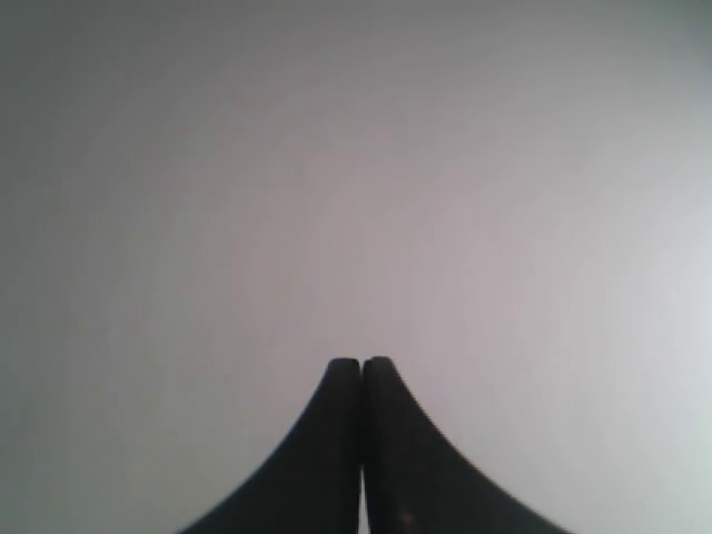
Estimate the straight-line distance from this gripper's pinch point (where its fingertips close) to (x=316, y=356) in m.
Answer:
0.641

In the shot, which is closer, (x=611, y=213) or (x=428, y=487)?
(x=428, y=487)

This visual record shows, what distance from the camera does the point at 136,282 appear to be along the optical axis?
782 mm

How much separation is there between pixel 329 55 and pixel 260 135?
6.54 inches

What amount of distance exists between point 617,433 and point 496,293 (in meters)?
0.228

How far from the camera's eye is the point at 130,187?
0.801 metres

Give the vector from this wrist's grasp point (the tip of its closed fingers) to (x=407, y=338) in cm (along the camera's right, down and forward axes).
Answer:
(7.1, 9.2, 62.0)

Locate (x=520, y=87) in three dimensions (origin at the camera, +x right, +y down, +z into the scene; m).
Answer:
(0.251, -0.240, 0.834)

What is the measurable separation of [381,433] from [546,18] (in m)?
0.902

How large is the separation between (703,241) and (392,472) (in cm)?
84.7

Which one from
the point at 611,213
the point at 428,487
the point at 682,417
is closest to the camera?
the point at 428,487

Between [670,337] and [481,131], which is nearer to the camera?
[670,337]

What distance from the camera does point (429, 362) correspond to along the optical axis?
730 mm

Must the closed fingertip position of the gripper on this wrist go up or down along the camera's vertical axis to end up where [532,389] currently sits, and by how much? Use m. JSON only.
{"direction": "down", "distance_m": 0.154}

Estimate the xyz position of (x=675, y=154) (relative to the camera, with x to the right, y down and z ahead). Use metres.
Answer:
(0.466, -0.133, 0.802)

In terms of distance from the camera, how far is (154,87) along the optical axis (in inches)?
32.83

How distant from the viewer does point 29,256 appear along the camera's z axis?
2.586 feet

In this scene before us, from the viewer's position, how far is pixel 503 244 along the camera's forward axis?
2.545ft

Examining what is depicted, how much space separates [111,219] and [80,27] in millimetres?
317

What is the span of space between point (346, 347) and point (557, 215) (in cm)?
35.5

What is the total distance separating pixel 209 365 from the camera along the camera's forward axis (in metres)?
0.772

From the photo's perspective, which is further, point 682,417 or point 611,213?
point 611,213

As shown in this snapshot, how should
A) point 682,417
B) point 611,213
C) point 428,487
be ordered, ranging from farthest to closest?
point 611,213 > point 682,417 > point 428,487

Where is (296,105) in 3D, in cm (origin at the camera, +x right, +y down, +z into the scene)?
(-8.7, -21.2, 82.7)

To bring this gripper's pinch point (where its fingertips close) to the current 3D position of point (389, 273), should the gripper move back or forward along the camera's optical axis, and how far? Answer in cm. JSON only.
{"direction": "forward", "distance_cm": 64.6}

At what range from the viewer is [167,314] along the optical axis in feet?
2.565

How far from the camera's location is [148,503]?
28.51 inches
